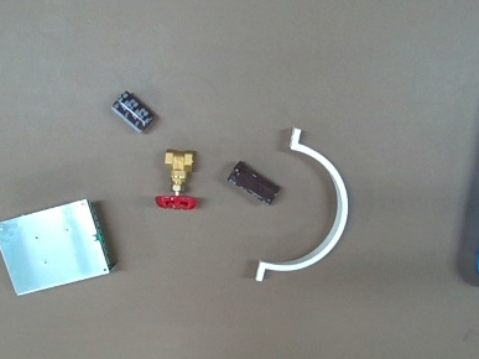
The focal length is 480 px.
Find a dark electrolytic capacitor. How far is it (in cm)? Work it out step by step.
Position in the image: (126, 107)
Edges: (118, 98), (148, 125)
Size in pixels = √((148 − 118)² + (125 − 98)²) = 40 px
Actual size ≈ 4.9 cm
Depth = focal length × actual size ÷ size in pixels = 480 × 4.9 ÷ 40 = 58.8 cm
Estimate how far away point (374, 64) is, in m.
0.58
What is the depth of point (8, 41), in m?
0.60
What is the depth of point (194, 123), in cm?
60.8
